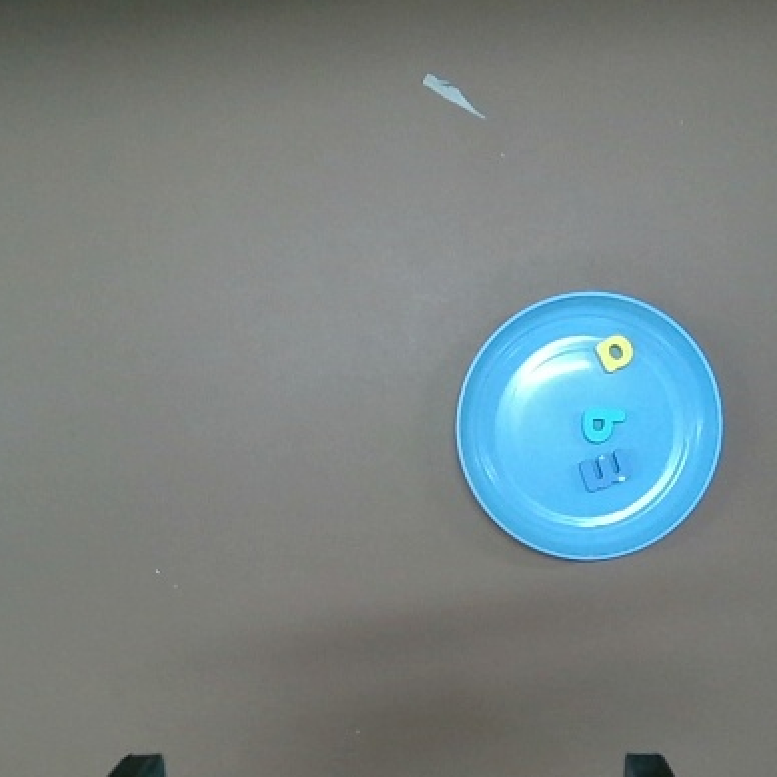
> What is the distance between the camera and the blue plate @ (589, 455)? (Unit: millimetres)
The camera is 587 millimetres from the blue plate @ (589, 455).
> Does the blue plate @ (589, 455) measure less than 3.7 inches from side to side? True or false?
False
